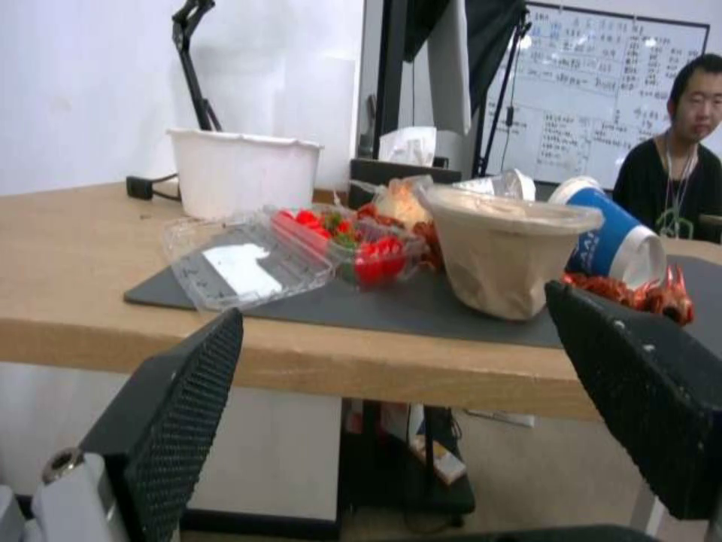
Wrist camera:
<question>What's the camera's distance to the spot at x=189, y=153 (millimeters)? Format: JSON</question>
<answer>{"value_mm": 459}</answer>
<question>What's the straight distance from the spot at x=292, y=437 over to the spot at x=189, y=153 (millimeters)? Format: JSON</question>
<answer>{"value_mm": 666}</answer>
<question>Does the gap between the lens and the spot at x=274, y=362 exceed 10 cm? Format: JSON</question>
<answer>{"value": true}</answer>
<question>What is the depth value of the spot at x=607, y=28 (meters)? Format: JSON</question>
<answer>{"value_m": 2.470}</answer>
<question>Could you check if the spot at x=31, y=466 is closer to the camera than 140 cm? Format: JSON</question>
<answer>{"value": true}</answer>
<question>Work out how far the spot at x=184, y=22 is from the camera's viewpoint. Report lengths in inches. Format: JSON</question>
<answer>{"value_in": 27.1}</answer>
